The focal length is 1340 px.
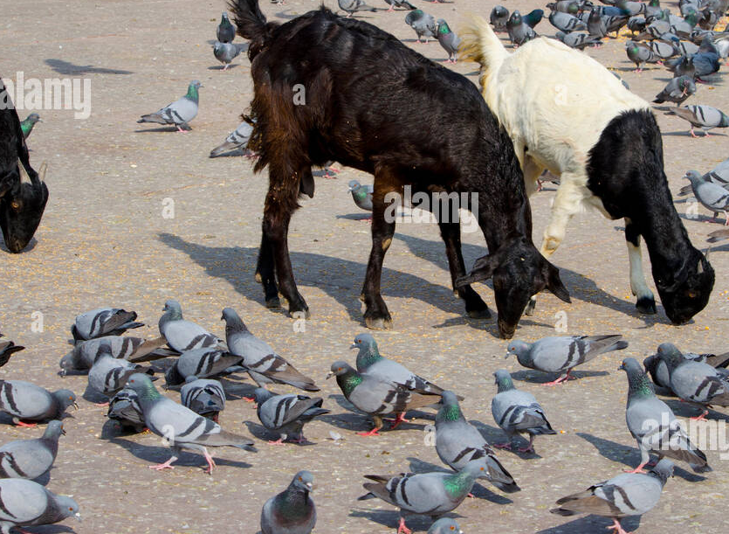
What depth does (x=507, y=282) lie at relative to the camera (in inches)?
319

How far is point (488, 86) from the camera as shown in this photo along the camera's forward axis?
9.52 m

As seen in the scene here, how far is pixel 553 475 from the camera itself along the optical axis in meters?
6.42

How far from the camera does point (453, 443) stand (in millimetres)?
6158

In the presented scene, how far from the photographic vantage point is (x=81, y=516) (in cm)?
592

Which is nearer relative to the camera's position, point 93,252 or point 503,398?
point 503,398

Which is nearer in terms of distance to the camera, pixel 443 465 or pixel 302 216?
pixel 443 465

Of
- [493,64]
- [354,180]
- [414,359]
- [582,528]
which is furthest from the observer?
[354,180]

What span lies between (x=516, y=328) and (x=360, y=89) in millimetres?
1815

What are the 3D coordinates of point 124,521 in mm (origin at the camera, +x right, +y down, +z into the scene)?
(-1038, 1100, 5882)

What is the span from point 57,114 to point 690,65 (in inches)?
278

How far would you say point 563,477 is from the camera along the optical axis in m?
6.39

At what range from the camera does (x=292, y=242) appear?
10.4 metres

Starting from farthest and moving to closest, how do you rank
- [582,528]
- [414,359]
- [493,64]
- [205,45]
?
[205,45]
[493,64]
[414,359]
[582,528]

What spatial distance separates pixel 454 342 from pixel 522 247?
2.36 ft

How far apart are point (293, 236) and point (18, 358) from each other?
3.20 m

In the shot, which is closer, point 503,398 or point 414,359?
point 503,398

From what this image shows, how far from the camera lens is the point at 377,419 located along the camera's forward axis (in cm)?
696

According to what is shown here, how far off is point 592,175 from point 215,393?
327cm

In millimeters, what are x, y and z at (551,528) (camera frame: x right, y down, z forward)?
(819, 1145, 5864)

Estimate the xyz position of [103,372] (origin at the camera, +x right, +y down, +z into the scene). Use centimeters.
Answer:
(-135, 55, 702)

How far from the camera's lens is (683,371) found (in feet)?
22.9

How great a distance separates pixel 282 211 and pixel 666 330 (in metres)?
2.59
